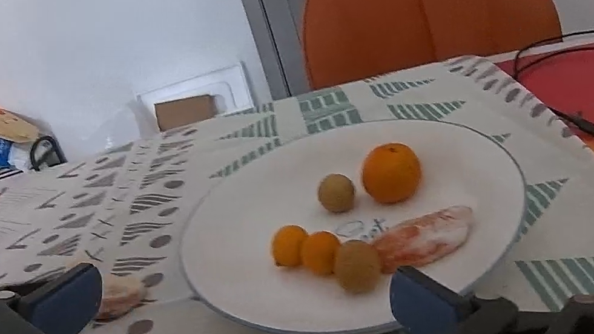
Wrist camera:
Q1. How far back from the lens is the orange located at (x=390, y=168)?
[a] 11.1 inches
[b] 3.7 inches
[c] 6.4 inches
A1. a

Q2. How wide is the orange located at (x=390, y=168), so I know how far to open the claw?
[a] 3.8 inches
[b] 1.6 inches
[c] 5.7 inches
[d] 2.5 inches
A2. b

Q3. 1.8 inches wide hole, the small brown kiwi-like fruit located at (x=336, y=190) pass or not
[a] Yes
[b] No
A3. a

